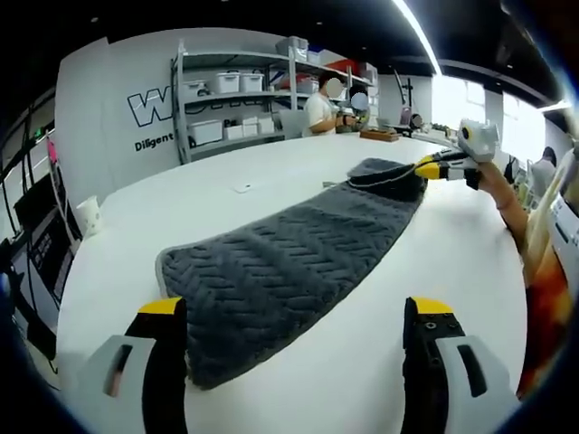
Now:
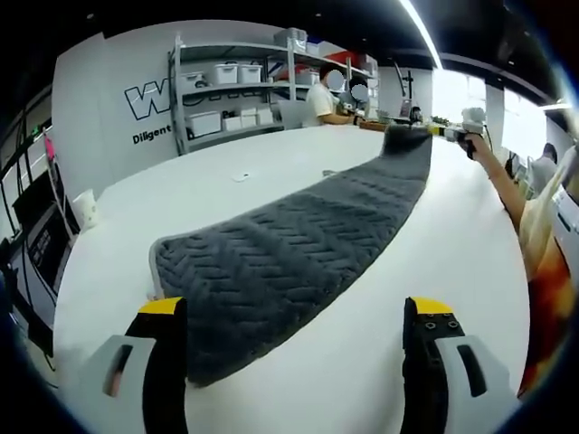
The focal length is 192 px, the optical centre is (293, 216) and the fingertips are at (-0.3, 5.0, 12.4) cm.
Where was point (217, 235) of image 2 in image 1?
[221, 246]
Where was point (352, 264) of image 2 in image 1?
[349, 275]
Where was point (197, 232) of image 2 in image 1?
[201, 243]
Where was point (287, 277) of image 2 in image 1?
[287, 286]
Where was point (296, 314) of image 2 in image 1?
[296, 321]
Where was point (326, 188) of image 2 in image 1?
[325, 200]
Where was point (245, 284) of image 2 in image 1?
[248, 293]
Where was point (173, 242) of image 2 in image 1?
[178, 252]
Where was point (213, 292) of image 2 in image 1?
[217, 300]
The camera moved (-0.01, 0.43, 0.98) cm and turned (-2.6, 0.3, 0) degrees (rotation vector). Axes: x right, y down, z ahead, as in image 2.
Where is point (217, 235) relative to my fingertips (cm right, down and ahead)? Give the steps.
Same point in image 1: (221, 246)
Lens distortion: small
With the camera's turn undone = (221, 246) rotated by (2.6, -0.3, 0) degrees = (220, 237)
Parallax in x = 220 - 217 = 3 px, too small to triangulate
Depth by eye ≈ 22.6 cm
Right of the camera ≈ -9.4 cm
Down from the camera ≈ 2.3 cm
Offset = (right, down, depth) - fingertips = (-9.4, 2.3, 22.6) - (-0.3, 5.0, 12.4) = (-9.1, -2.7, 10.2) cm
Between the fingers? no
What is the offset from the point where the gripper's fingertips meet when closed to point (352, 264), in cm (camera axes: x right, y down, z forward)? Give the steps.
Same point in image 1: (349, 275)
Lens distortion: small
With the camera's turn undone = (349, 275) rotated by (2.6, -0.3, 0) degrees = (347, 266)
Parallax in x = 347 - 352 = -5 px, too small to triangulate
Depth by eye ≈ 17.5 cm
Right of the camera ≈ 5.7 cm
Down from the camera ≈ 4.6 cm
Offset = (right, down, depth) - fingertips = (5.7, 4.6, 17.5) - (-0.3, 5.0, 12.4) = (6.0, -0.4, 5.1) cm
Between the fingers? no
